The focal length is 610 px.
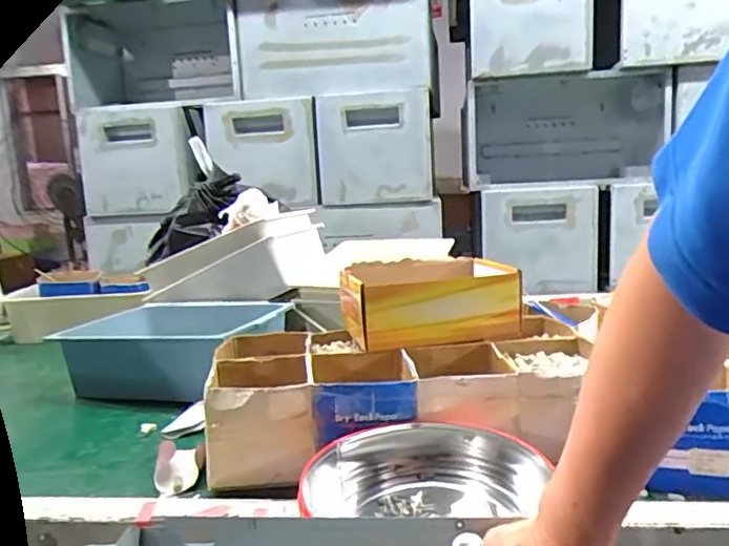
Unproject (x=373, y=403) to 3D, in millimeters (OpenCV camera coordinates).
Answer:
(10, 150, 700)

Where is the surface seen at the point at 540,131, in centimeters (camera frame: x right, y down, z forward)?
(54.8, -44.0, 189.9)

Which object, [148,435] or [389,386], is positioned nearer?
[389,386]

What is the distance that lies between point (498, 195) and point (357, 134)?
1.394 ft

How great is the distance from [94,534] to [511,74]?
4.709 feet

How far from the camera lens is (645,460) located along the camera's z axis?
0.351 meters

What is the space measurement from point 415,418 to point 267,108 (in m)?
1.248

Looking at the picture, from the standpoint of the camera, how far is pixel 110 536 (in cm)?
64.6

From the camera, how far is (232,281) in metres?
1.268

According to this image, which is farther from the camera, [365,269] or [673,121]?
[673,121]

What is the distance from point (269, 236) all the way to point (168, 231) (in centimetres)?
24.6

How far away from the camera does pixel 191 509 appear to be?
0.668 meters

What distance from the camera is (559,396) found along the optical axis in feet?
2.330

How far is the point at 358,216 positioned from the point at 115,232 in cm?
75.8

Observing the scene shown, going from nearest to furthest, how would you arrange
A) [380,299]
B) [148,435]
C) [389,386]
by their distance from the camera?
1. [389,386]
2. [380,299]
3. [148,435]

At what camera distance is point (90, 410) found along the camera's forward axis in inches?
39.69

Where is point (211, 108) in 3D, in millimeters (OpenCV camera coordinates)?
(-442, -475, 1764)

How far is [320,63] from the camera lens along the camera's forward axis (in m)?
1.708

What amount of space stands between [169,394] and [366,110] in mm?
998

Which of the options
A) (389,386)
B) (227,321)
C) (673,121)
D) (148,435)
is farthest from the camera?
(673,121)

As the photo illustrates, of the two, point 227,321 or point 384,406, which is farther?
point 227,321

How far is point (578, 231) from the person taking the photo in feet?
5.425

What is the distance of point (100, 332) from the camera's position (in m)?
1.044
